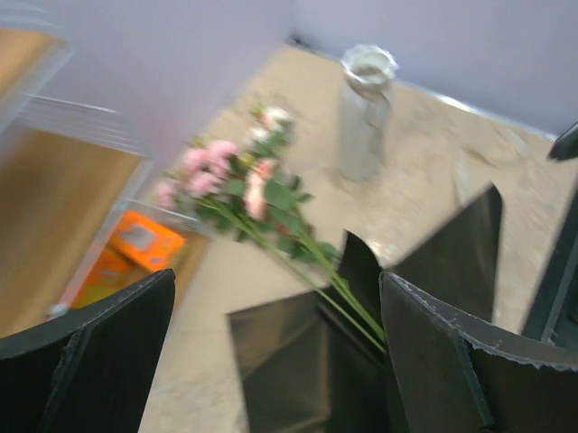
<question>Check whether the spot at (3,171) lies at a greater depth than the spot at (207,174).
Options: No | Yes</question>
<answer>No</answer>
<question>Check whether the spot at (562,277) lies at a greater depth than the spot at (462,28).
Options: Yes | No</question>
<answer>No</answer>
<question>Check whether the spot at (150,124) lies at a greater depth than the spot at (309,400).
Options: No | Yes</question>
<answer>Yes</answer>
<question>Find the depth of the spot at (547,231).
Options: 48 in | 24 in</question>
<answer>24 in</answer>
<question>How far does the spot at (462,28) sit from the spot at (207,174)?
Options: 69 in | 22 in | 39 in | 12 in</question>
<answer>22 in</answer>
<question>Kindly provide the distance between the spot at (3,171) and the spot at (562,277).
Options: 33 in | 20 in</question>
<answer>33 in</answer>
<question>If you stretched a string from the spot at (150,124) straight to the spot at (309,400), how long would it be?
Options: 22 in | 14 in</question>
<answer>22 in</answer>
